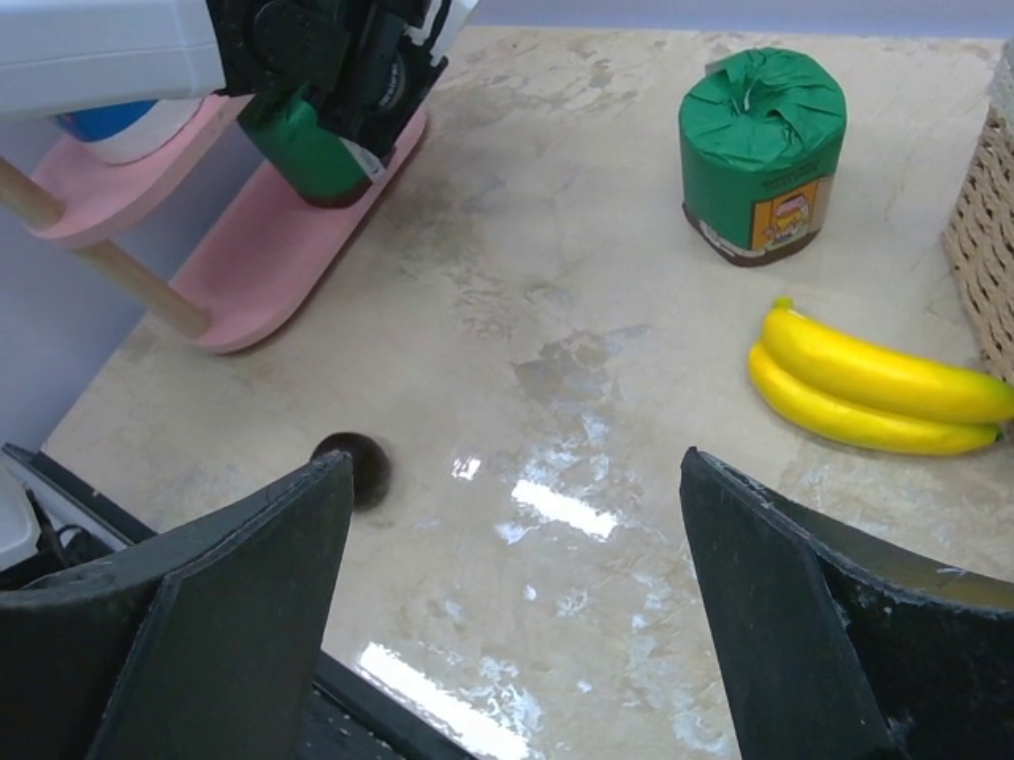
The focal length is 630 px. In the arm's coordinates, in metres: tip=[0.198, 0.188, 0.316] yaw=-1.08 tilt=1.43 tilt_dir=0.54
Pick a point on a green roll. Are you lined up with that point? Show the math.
Green roll: at (762, 122)
Spot straight below the gripper: (668, 651)
Gap right in the image ≈ 0.117 m
Gap up in the image ≈ 0.313 m
Image right, in the arm's axes = (cos(yaw), sin(yaw)) = (cos(-1.08), sin(-1.08)) = (0.471, -0.882)
Image up, in the arm's axes = (-sin(yaw), cos(yaw)) = (0.882, 0.471)
Move = gap right · image right + gap up · image up = 0.117 · (0.471, -0.882) + 0.313 · (0.882, 0.471) = (0.331, 0.044) m
Goal = tip + move = (0.198, 0.188) + (0.331, 0.044) = (0.529, 0.232) m
Length of the move = √(0.331² + 0.044²) = 0.334 m
Lined up (within 0.02 m)? 0.334 ≥ 0.02, so no
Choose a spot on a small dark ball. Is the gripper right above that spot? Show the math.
Small dark ball: at (371, 466)
Spot straight below the gripper: (668, 651)
Gap right in the image ≈ -0.207 m
Gap up in the image ≈ 0.139 m
Image right, in the arm's axes = (cos(yaw), sin(yaw)) = (cos(-1.08), sin(-1.08)) = (0.471, -0.882)
Image up, in the arm's axes = (-sin(yaw), cos(yaw)) = (0.882, 0.471)
Move = gap right · image right + gap up · image up = -0.207 · (0.471, -0.882) + 0.139 · (0.882, 0.471) = (0.025, 0.248) m
Goal = tip + move = (0.198, 0.188) + (0.025, 0.248) = (0.223, 0.436) m
Length of the move = √(0.025² + 0.248²) = 0.249 m
Lined up (within 0.02 m)? 0.249 ≥ 0.02, so no
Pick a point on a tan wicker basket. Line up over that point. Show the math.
Tan wicker basket: at (979, 228)
Spot straight below the gripper: (668, 651)
Gap right in the image ≈ 0.237 m
Gap up in the image ≈ 0.235 m
Image right, in the arm's axes = (cos(yaw), sin(yaw)) = (cos(-1.08), sin(-1.08)) = (0.471, -0.882)
Image up, in the arm's axes = (-sin(yaw), cos(yaw)) = (0.882, 0.471)
Move = gap right · image right + gap up · image up = 0.237 · (0.471, -0.882) + 0.235 · (0.882, 0.471) = (0.319, -0.098) m
Goal = tip + move = (0.198, 0.188) + (0.319, -0.098) = (0.517, 0.090) m
Length of the move = √(0.319² + (-0.098)²) = 0.334 m
Lined up before the move (within 0.02 m)? 0.334 ≥ 0.02, so no
